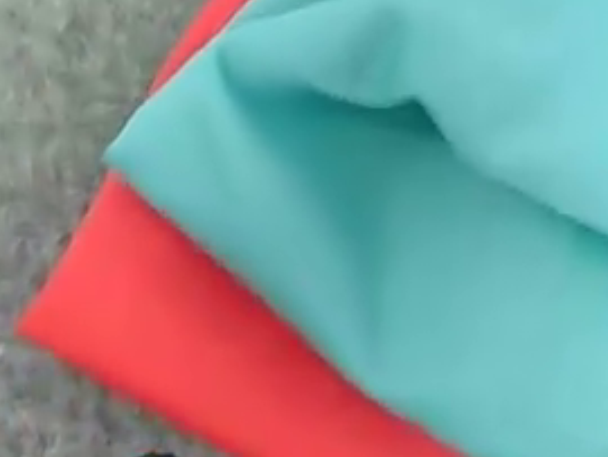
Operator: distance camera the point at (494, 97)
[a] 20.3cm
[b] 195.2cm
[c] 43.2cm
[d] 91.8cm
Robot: a
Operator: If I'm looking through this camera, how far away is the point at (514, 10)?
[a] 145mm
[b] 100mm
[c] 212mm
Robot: c
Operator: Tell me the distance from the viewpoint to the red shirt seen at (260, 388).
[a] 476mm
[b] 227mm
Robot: b
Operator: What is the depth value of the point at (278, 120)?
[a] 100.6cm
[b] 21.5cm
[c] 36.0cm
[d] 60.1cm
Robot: b
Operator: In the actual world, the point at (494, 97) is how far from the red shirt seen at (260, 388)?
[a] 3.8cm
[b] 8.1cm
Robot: b
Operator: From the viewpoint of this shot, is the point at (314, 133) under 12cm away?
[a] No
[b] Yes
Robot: a
